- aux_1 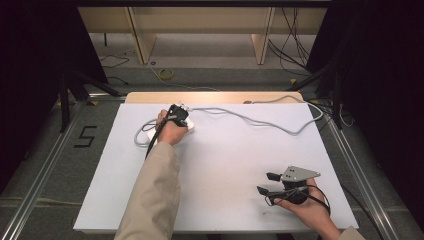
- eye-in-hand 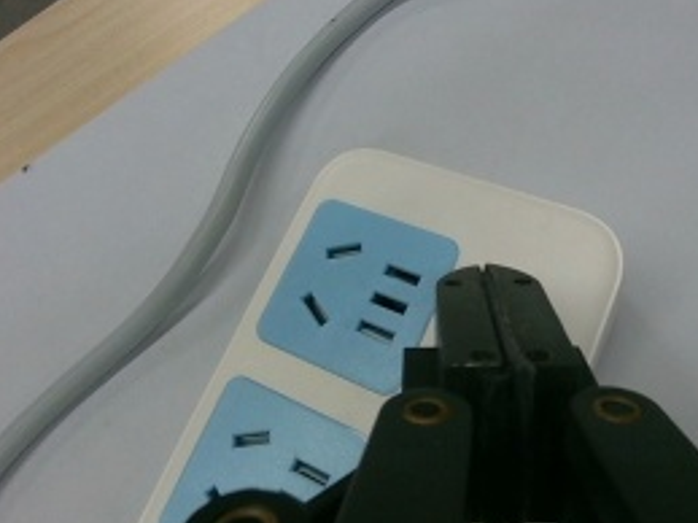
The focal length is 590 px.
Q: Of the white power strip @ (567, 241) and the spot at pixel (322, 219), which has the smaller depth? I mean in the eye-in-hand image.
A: white power strip @ (567, 241)
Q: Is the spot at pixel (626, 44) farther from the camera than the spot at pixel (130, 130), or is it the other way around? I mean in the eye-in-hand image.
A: spot at pixel (130, 130)
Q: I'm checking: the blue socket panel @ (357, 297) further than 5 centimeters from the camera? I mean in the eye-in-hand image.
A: Yes.
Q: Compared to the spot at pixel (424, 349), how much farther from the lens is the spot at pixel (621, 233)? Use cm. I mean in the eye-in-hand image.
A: 4.5
